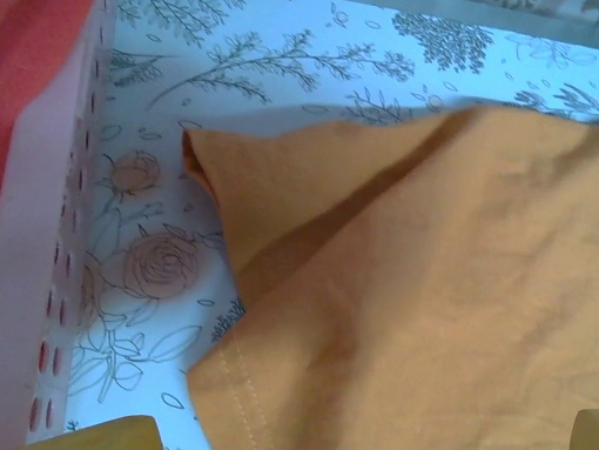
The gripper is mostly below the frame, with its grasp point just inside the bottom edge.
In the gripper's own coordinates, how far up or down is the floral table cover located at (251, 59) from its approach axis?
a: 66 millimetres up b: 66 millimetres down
a: 66 millimetres up
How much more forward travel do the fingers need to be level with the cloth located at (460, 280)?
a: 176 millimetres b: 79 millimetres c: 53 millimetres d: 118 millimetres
d: 118 millimetres
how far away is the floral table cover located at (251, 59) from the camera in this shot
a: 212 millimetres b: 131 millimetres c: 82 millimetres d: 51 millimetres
a: 212 millimetres
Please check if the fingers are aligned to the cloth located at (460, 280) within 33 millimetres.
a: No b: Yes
a: No
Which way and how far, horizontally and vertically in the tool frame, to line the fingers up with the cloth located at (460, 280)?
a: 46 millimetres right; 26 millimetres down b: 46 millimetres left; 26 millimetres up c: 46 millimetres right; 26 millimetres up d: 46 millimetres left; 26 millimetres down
a: 46 millimetres right; 26 millimetres down
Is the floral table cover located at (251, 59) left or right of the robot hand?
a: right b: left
b: left
